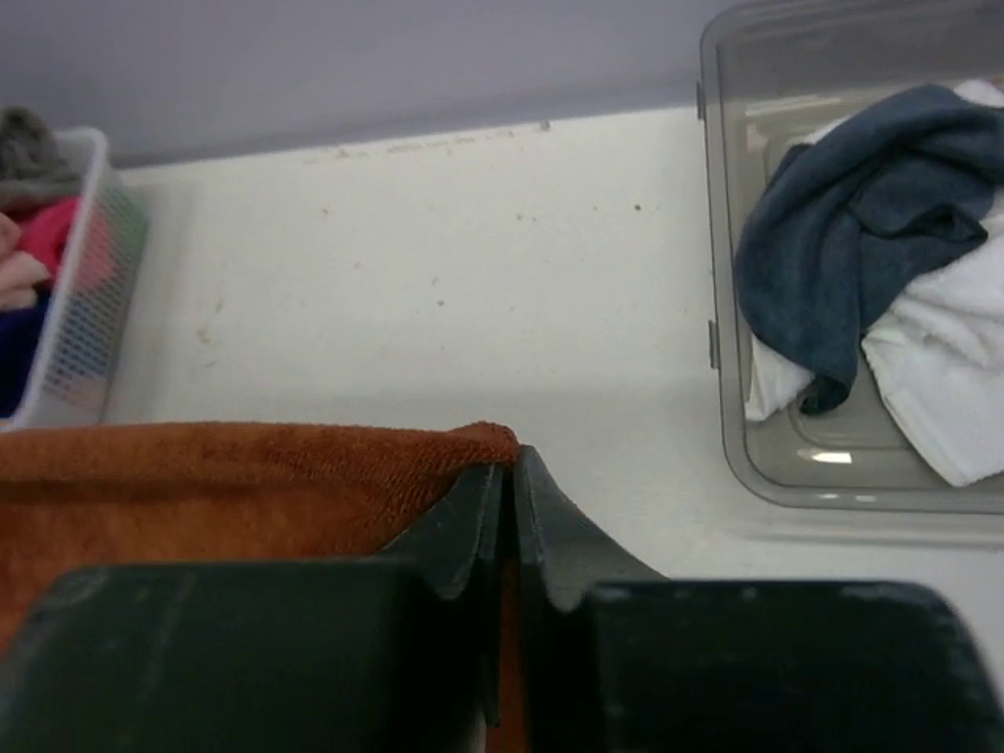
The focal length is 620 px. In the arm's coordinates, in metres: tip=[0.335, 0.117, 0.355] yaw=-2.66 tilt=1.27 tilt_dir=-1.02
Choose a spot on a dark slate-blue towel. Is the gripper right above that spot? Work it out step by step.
Dark slate-blue towel: pixel (866, 210)
Spot straight below the gripper: (623, 578)
Error right in the picture ≈ 0.202 m
Error up in the picture ≈ 0.251 m
Picture right, in the arm's axes = (cos(yaw), sin(yaw)) = (cos(-2.66), sin(-2.66)) = (-0.886, -0.463)
Picture up, in the arm's axes = (-sin(yaw), cos(yaw)) = (0.463, -0.886)
Move = error right × picture right + error up × picture up = 0.202 × (-0.886, -0.463) + 0.251 × (0.463, -0.886) = (-0.063, -0.316) m
New position = tip + move = (0.335, 0.117) + (-0.063, -0.316) = (0.272, -0.199) m
Length of the move = √((-0.063)² + (-0.316)²) = 0.322 m
Lined up (within 0.02 m)? 0.322 ≥ 0.02, so no
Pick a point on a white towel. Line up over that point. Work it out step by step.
White towel: pixel (974, 333)
Spot straight below the gripper: (623, 578)
Error right in the picture ≈ 0.257 m
Error up in the picture ≈ 0.153 m
Picture right, in the arm's axes = (cos(yaw), sin(yaw)) = (cos(-2.66), sin(-2.66)) = (-0.886, -0.463)
Picture up, in the arm's axes = (-sin(yaw), cos(yaw)) = (0.463, -0.886)
Move = error right × picture right + error up × picture up = 0.257 × (-0.886, -0.463) + 0.153 × (0.463, -0.886) = (-0.157, -0.255) m
New position = tip + move = (0.335, 0.117) + (-0.157, -0.255) = (0.178, -0.138) m
Length of the move = √((-0.157)² + (-0.255)²) = 0.299 m
Lined up before the move (within 0.02 m)? 0.299 ≥ 0.02, so no
